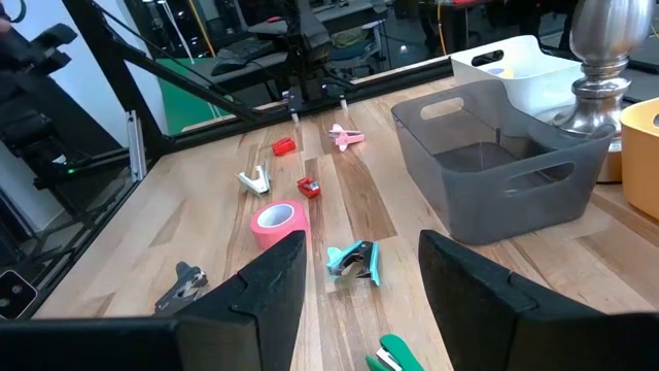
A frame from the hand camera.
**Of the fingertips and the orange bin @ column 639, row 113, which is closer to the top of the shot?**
the orange bin @ column 639, row 113

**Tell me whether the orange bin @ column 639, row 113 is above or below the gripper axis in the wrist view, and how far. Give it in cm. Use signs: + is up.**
1.5

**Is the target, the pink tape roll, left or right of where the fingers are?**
left

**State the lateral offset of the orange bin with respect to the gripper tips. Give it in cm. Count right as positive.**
24.3

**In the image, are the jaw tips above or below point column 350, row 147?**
below

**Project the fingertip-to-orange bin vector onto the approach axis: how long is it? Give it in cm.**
18.5

